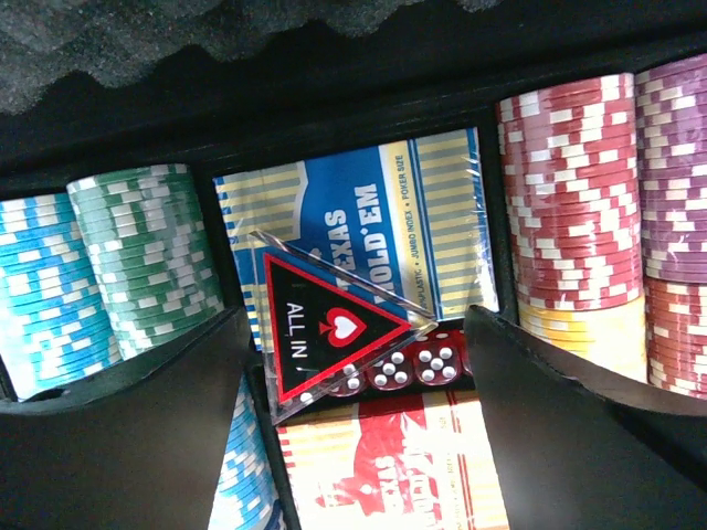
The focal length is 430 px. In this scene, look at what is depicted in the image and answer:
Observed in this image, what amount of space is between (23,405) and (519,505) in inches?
4.09

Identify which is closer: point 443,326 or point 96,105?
point 96,105

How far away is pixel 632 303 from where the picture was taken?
0.133 metres

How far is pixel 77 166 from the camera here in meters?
0.138

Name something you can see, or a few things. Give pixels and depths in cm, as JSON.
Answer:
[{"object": "blue card deck", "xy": [419, 221], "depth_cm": 14.7}, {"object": "red card deck", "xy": [386, 465], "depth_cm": 16.8}]

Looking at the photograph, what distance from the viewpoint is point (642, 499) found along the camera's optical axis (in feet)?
0.203

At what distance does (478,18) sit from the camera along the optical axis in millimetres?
121

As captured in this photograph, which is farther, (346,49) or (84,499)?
(346,49)

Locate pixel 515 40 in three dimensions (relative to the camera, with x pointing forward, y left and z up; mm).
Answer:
(123, -45, 66)

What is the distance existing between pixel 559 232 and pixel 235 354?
107 mm

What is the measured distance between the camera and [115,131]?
13.4cm

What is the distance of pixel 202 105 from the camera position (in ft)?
0.435

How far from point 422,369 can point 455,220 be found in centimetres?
5.6

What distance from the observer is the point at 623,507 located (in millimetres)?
66

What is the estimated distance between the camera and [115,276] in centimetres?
13.7

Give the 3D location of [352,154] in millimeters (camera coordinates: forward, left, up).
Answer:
(143, 2, 38)

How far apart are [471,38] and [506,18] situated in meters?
0.011
